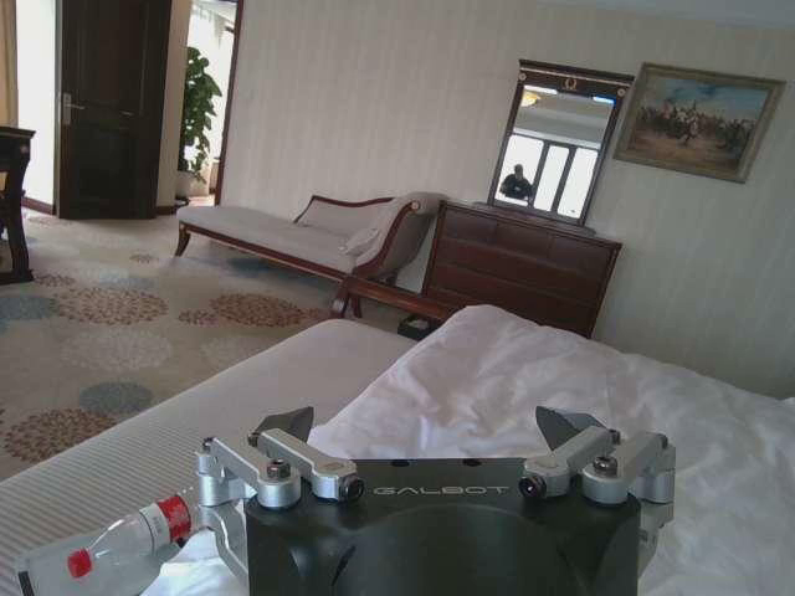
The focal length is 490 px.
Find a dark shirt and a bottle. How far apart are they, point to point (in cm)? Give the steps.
Dark shirt: at (517, 189), depth ≈ 343.6 cm
Bottle: at (164, 522), depth ≈ 68.5 cm
Offset across the image ≈ 161.2 cm
Depth offset = 343.6 − 68.5 = 275.1 cm
Straight-line distance = √(offset across the image² + depth offset²) = √(161.2² + 275.1²) = 318.9 cm
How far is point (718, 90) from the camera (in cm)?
295.7
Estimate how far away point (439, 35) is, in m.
3.417
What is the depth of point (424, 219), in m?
3.280
